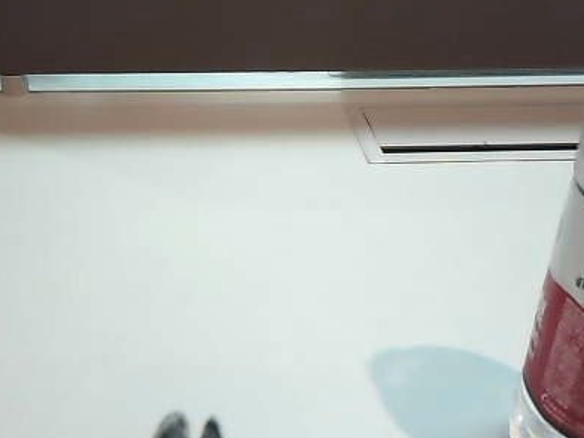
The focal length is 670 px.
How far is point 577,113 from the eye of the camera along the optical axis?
2.005ft

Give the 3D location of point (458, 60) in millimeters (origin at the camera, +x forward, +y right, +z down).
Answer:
(631, 154, -148)

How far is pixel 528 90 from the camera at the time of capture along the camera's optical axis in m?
0.659

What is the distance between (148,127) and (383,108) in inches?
8.33

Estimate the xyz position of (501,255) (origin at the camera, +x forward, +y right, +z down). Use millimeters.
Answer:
(418, 126, 22)

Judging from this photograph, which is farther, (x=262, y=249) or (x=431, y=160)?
(x=431, y=160)

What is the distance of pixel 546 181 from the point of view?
1.651ft

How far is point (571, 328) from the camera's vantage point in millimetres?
238

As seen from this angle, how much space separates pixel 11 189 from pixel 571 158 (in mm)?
420

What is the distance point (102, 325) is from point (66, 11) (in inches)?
13.03

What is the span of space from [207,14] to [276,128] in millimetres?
120

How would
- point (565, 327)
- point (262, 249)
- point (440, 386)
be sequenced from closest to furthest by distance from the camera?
point (565, 327) → point (440, 386) → point (262, 249)

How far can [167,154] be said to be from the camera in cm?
51.9

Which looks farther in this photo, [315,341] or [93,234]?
[93,234]

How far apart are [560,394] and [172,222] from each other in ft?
0.857

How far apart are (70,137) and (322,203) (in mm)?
222

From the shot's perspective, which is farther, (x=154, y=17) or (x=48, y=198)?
(x=154, y=17)

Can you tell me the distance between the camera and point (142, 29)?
0.581 meters

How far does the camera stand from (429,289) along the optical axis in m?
0.386

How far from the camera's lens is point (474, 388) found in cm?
32.4

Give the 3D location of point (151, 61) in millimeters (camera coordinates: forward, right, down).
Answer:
(602, -128, -143)

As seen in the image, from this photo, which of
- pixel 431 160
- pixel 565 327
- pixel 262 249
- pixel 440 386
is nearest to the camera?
pixel 565 327

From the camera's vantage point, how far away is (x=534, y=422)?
26.7cm
